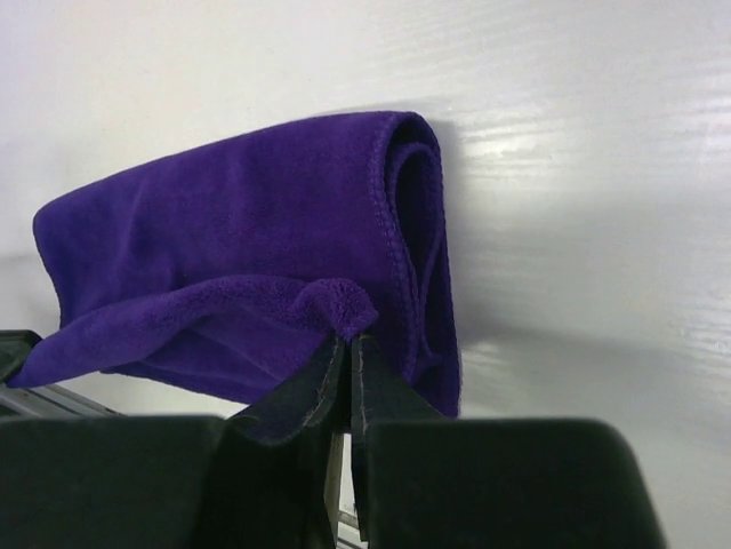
- To center the gripper on the dark purple towel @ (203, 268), go left or right?
= left
- Along the gripper's forward direction, how far do the fingertips have left to the dark purple towel in centimetres? Number only.
= 6.1
